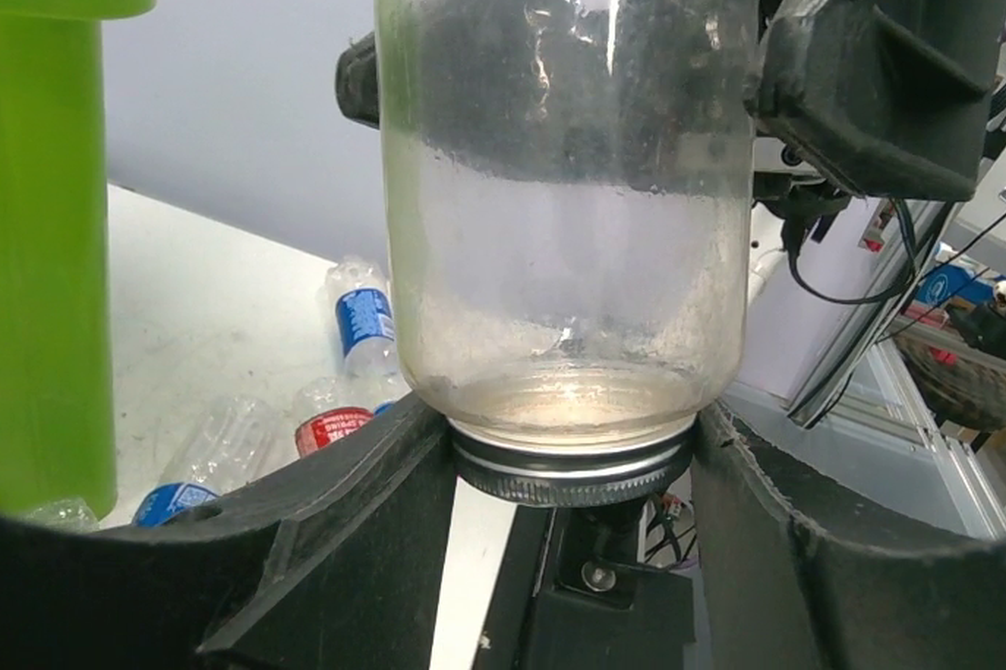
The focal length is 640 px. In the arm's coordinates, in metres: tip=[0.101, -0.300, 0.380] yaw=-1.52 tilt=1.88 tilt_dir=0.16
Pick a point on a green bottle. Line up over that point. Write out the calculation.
Green bottle: at (46, 454)
Spot straight below the gripper: (570, 398)
Error right in the picture ~ -0.256 m
Error up in the picture ~ 0.163 m, after correcting for the viewing angle (in raw pixels, the point is below the landing spot)
Picture right, in the arm's axes = (cos(yaw), sin(yaw)) = (cos(-1.52), sin(-1.52)) = (0.051, -0.999)
Picture up, in the arm's axes = (-sin(yaw), cos(yaw)) = (0.999, 0.051)
Move = error right * picture right + error up * picture up = -0.256 * (0.051, -0.999) + 0.163 * (0.999, 0.051) = (0.150, 0.264) m
Target = tip + move = (0.101, -0.300) + (0.150, 0.264) = (0.251, -0.036) m
Length of the move = sqrt(0.150**2 + 0.264**2) = 0.304 m
Lined up before the move (within 0.02 m)? 0.304 >= 0.02, so no
